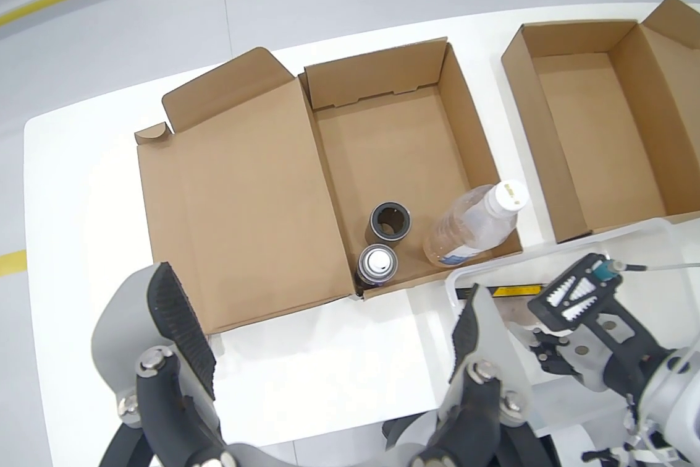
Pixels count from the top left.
estimated width of the plastic bottle:
2.5 inches
the black cylinder/the plastic bottle farther from lens:
the black cylinder
the small can camera range:
12.8 inches
